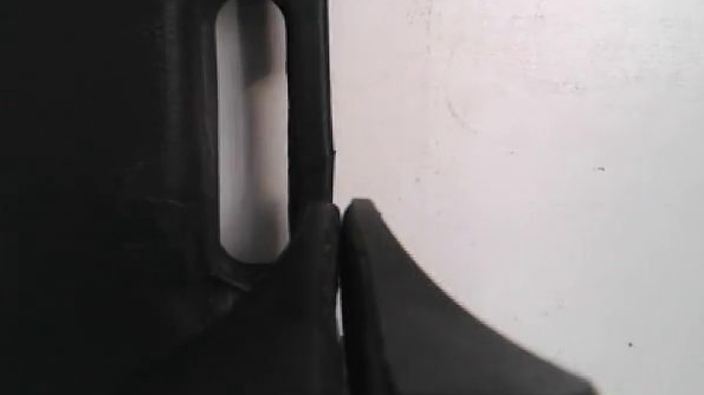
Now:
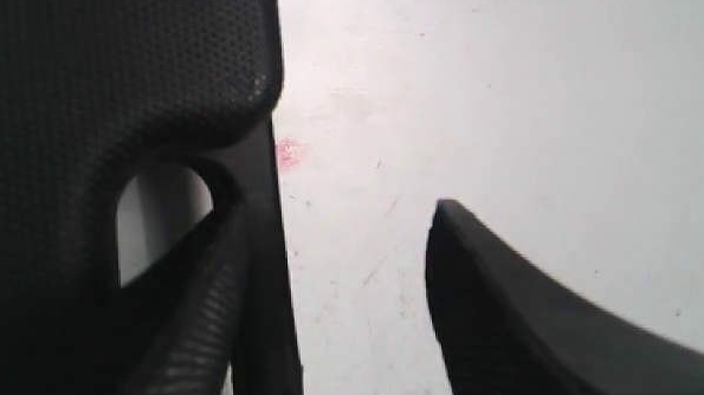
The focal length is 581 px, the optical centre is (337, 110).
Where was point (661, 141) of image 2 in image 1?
out of view
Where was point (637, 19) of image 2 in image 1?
out of view
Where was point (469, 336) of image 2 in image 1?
on the gripper
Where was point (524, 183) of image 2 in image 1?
out of view
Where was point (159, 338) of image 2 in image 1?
on the gripper
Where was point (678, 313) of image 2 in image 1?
out of view
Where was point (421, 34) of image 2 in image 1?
out of view
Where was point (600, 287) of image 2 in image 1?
out of view
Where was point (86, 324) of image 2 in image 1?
on the gripper
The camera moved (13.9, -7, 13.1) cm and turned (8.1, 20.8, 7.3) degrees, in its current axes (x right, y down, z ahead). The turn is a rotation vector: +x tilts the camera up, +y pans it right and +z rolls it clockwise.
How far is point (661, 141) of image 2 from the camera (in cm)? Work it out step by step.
Match in image 1: out of view, so can't triangulate
Depth ≈ 25.3 cm
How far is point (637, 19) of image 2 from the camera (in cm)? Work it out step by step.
Match in image 1: out of view, so can't triangulate
Depth ≈ 25.3 cm
